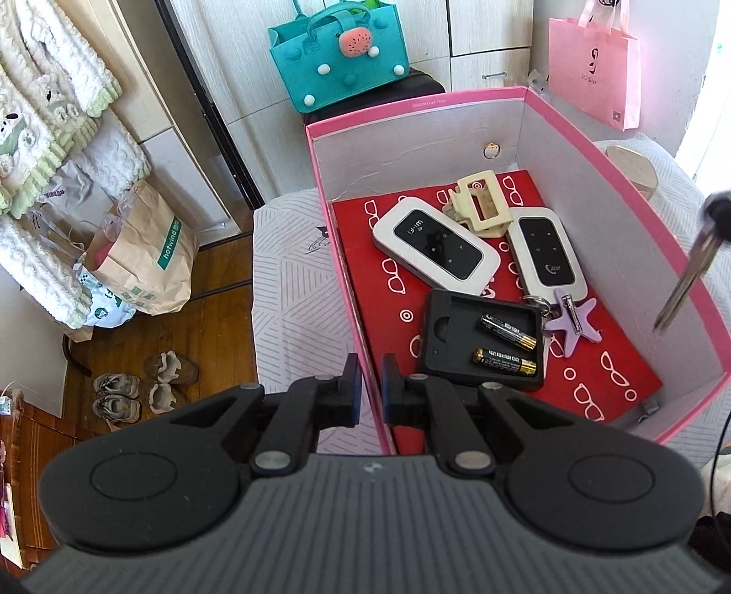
The estimated depth of the purple starfish charm located at x=577, y=319 from the camera is 9 inches.
The distance between the lens and the pink box located at x=457, y=98 is 10 inches.
Comparing how far the black tray located at x=462, y=319 and the striped bedcover located at x=293, y=283 are from the camera, the farther is the striped bedcover.
